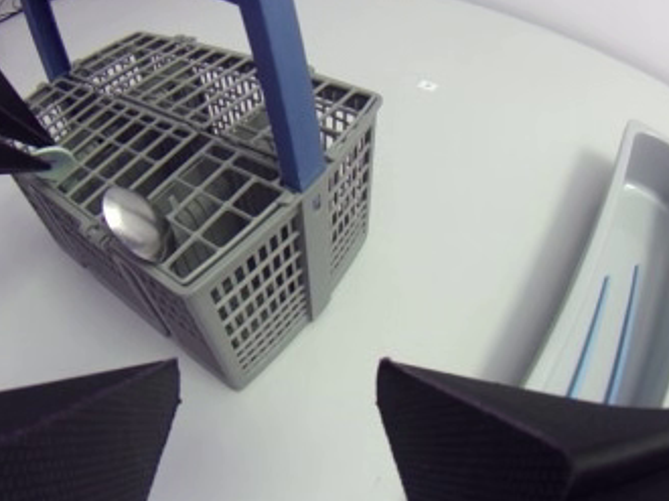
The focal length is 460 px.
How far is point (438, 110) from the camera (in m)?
0.41
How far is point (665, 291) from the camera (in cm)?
24.9
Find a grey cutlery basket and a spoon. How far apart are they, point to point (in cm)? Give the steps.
Grey cutlery basket: pixel (276, 220), depth: about 19.5 cm
Spoon: pixel (132, 220), depth: about 17.8 cm
Gap in the image plane: about 5.7 cm
Depth gap = 19.5 - 17.8 = 1.7 cm
Distance = sqrt(gap in the image plane^2 + depth gap^2) = sqrt(5.7^2 + 1.7^2) = 5.9 cm
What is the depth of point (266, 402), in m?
0.26
